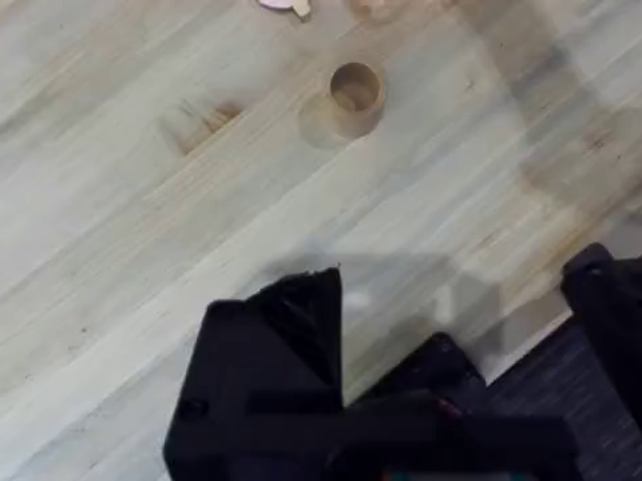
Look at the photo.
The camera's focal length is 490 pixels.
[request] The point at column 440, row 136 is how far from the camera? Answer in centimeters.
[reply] About 47.9 cm.
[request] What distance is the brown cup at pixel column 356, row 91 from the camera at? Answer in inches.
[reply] About 17.7 in.
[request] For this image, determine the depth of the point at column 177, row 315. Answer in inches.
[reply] About 18.5 in.
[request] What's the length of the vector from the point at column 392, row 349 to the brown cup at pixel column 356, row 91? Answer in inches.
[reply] About 9.6 in.
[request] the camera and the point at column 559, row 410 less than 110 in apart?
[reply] Yep.
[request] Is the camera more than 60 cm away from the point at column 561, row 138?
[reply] Nope.
